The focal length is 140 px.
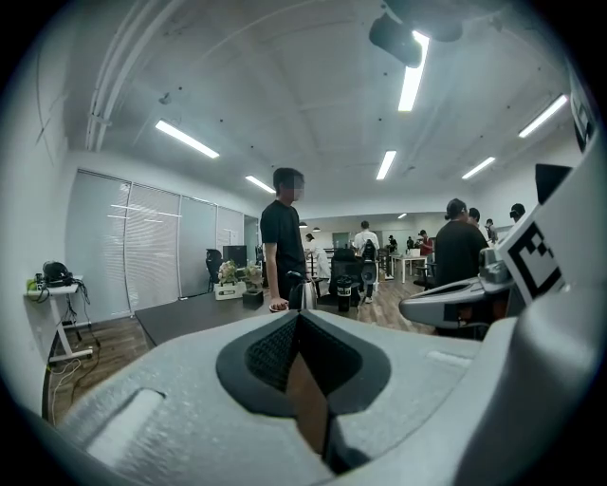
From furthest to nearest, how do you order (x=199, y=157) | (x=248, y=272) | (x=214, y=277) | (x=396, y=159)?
(x=396, y=159) > (x=199, y=157) > (x=214, y=277) > (x=248, y=272)

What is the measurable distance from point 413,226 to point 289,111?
5.211 m

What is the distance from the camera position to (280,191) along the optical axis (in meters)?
1.090

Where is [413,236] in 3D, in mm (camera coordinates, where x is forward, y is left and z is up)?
(4416, -4085, 150)

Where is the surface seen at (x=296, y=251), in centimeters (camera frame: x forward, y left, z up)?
(113.0, 3.8, -8.0)

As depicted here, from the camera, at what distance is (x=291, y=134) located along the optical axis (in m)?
2.911

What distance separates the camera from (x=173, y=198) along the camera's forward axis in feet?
7.943

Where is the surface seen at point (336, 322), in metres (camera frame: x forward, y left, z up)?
(0.090, -0.024, -0.056)

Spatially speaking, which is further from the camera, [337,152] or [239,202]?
[239,202]

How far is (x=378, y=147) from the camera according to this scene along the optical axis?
3.121 meters

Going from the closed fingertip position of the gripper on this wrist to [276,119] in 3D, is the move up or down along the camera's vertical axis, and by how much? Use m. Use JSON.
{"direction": "up", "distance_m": 2.601}

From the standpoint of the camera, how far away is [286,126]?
8.762 ft

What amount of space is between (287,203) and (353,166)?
13.122ft

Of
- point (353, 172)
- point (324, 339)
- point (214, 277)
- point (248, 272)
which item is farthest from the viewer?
point (353, 172)

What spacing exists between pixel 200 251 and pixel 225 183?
6.970 feet

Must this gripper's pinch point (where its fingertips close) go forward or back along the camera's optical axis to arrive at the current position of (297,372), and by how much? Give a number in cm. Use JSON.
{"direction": "forward", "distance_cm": 24.6}

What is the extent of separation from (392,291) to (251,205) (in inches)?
204.74

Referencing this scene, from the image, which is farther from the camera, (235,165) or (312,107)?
(235,165)

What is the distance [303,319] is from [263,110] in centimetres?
343.6

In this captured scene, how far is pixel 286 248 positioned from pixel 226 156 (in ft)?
12.188

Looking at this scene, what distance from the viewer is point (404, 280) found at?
3.694 metres

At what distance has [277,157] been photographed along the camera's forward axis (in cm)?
377.4

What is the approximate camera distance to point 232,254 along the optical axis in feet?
9.284

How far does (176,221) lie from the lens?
8.306 ft

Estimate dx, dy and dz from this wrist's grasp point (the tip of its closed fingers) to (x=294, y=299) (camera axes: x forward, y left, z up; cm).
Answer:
(59.4, 4.2, -24.7)

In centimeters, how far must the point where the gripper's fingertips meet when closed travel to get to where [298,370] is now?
44.1

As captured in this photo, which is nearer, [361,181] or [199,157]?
[199,157]
